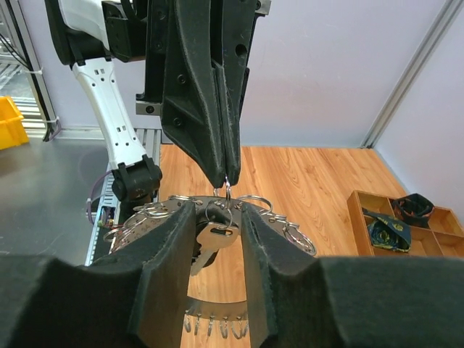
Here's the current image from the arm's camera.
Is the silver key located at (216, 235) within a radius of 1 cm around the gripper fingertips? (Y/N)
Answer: N
